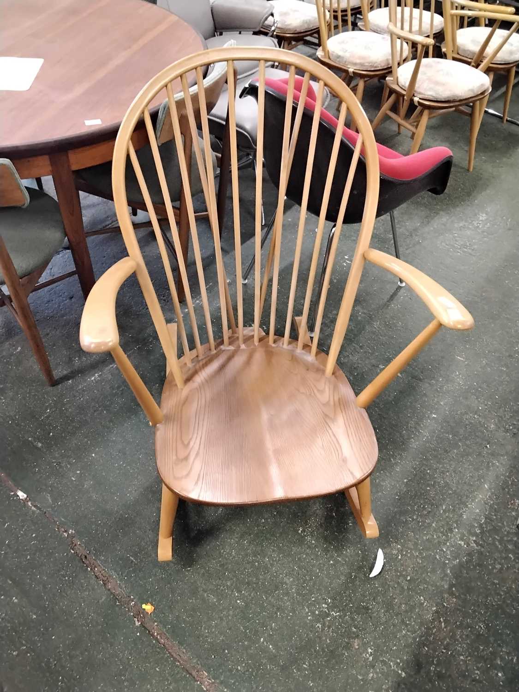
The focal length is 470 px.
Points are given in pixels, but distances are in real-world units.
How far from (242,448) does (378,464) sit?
63 centimetres

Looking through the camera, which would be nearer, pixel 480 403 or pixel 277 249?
pixel 277 249

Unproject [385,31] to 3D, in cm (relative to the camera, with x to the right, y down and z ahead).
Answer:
(71, -176, 264)

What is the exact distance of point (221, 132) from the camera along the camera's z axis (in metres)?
1.74

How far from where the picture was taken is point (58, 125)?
1.20 metres

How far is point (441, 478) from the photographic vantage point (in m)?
1.39

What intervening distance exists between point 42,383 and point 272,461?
0.96 metres

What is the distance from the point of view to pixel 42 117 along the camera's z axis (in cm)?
123

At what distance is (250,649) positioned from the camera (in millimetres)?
1098

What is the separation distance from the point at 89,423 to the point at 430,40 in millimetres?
1978

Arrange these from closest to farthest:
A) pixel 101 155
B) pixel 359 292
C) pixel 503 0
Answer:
pixel 101 155, pixel 359 292, pixel 503 0

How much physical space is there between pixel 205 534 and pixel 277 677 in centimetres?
36

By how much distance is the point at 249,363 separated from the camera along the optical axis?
1120 mm

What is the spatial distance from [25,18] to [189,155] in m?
1.02

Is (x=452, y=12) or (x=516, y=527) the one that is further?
(x=452, y=12)

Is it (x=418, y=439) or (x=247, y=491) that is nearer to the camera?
(x=247, y=491)

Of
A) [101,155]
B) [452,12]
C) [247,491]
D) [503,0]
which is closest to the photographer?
[247,491]

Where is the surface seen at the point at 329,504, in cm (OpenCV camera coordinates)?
(20, 44, 133)

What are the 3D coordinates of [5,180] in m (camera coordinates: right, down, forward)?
(-0.57, -0.37, 1.06)

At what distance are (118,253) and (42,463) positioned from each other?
93 cm

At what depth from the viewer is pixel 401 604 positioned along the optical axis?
3.84 feet

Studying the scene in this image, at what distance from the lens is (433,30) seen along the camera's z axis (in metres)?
2.67

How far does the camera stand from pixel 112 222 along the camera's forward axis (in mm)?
2098
